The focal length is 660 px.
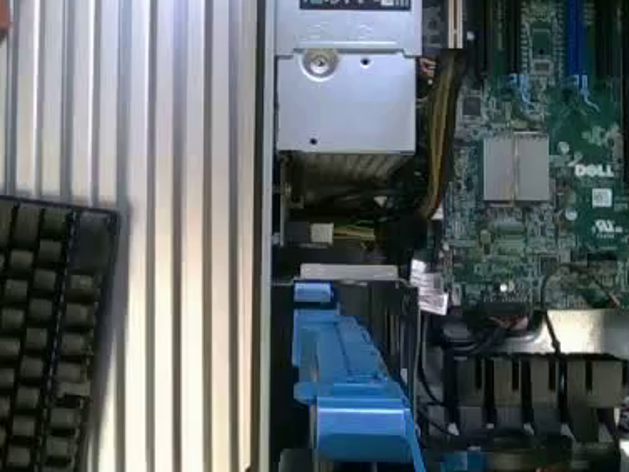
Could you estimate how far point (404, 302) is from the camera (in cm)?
29.8

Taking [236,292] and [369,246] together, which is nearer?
[369,246]

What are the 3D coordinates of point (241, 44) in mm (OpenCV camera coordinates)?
(-52, -135, 458)

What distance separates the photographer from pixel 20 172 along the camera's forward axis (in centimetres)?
45.3

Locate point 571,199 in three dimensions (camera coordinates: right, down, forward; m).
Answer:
(0.169, -0.024, 0.433)

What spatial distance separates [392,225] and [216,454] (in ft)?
0.70

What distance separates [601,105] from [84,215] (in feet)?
1.14

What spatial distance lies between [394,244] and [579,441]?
0.15 m

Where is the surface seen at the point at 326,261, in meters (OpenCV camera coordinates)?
(0.006, 0.013, 0.359)

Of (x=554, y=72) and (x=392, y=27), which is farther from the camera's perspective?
(x=554, y=72)

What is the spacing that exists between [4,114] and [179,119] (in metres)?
0.12

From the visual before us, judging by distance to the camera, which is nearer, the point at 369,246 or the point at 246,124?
the point at 369,246

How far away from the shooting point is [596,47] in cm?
43.2

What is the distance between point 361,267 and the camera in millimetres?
300

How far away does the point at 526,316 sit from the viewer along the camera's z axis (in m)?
0.43

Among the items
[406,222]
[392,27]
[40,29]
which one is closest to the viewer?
[392,27]

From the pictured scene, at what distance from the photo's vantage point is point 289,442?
1.052 ft

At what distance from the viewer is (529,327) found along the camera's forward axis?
1.454ft

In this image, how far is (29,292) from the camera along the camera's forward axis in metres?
0.42

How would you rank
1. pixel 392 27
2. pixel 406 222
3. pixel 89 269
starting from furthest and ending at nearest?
1. pixel 89 269
2. pixel 406 222
3. pixel 392 27

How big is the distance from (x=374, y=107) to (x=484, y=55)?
0.580ft

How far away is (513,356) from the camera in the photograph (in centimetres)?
37.4

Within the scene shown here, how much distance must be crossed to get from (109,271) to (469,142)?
0.836 feet
